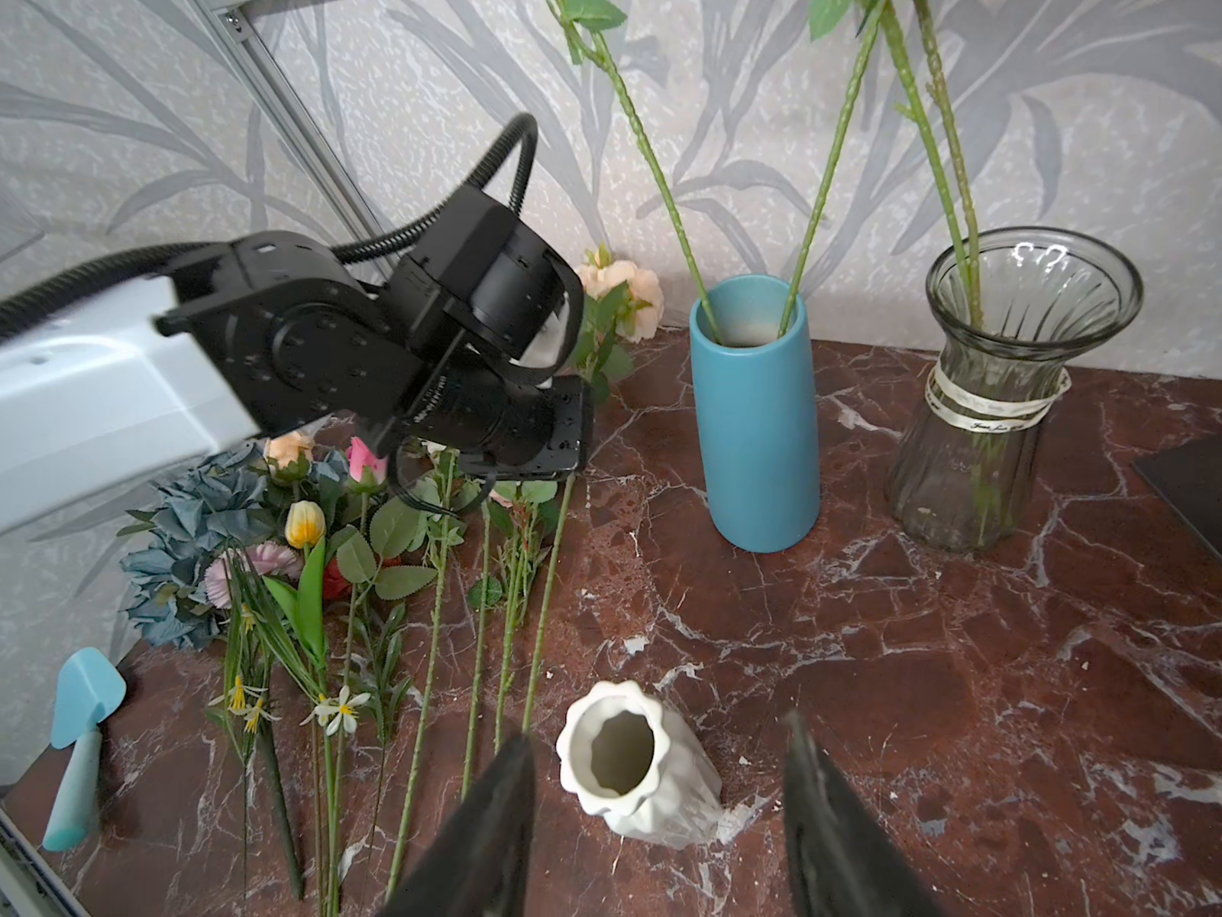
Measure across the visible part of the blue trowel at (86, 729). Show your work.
True size ≈ 18.8 cm
Edge pixels: (72, 847), (96, 648)
Apparent size = √((96 - 72)² + (847 - 648)²) = 200 px
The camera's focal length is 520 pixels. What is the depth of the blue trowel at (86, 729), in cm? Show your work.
Distance from the camera = focal length × true size / apparent size = 520 × 18.8 / 200 = 48.9 cm
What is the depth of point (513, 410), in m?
0.324
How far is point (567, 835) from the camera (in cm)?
37.4
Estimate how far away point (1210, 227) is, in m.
0.404
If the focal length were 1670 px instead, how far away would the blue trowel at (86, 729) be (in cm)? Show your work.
Distance from the camera = focal length × true size / apparent size = 1670 × 18.8 / 200 = 157.0 cm
